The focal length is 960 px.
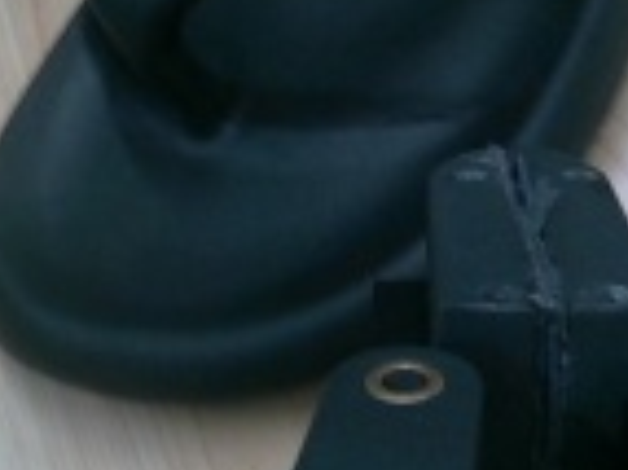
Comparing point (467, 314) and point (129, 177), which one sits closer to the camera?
point (467, 314)

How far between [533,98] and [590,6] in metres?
0.024

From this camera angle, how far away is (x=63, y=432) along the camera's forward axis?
181 millimetres

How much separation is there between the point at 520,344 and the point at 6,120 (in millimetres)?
168

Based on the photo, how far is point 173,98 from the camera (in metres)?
0.186

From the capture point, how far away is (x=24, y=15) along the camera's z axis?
0.795 feet

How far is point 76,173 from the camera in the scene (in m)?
0.193

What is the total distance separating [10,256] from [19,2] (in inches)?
3.30

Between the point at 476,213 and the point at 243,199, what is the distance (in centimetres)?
9.4

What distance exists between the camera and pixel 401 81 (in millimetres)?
186

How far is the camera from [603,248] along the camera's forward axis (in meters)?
0.084

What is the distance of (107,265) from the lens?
18.3cm

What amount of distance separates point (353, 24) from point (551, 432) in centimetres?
12.5

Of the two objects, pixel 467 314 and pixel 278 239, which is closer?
pixel 467 314

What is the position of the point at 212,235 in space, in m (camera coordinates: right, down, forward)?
(-0.018, 0.000, 0.179)

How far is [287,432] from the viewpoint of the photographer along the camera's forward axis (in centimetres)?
17.1

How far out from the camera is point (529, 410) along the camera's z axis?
3.08 inches

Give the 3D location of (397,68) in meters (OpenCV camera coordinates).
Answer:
(0.017, -0.033, 0.186)

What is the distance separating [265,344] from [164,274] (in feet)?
0.077

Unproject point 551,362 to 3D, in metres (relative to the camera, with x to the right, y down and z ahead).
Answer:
(0.019, 0.010, 0.077)
